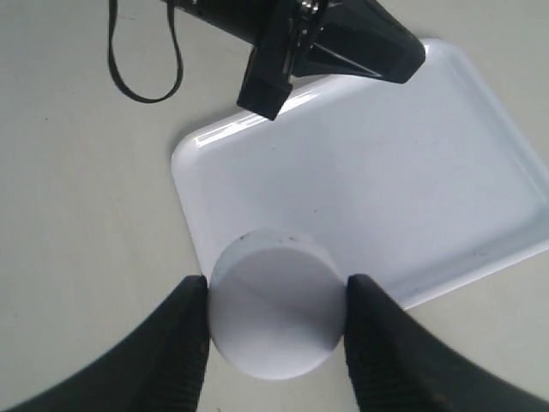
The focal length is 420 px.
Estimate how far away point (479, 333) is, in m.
0.29
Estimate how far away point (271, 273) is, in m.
0.11
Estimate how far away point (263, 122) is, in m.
0.38
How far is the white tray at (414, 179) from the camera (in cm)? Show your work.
Real size ≈ 20.2 cm
Edges: (318, 82), (409, 306)
Size in the image = √((409 − 318)² + (306 − 82)²) = 242 px
Depth = focal length × real size ÷ size in the image = 420 × 20.2 ÷ 242 = 35.1 cm
